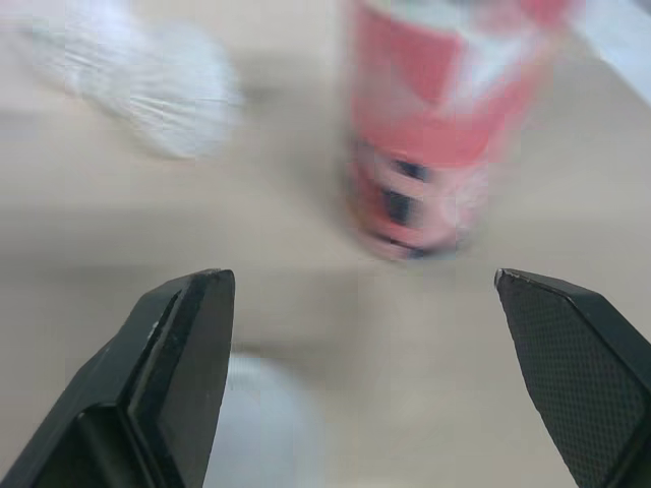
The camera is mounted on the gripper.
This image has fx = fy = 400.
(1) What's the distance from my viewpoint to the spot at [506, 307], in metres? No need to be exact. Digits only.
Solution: 0.10
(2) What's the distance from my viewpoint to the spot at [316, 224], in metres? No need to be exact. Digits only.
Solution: 0.18
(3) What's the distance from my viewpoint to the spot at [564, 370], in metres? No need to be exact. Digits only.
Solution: 0.07
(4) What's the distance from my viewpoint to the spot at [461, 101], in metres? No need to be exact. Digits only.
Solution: 0.11
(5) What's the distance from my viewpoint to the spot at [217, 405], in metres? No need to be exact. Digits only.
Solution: 0.08
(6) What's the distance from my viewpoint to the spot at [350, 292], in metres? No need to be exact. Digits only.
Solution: 0.16
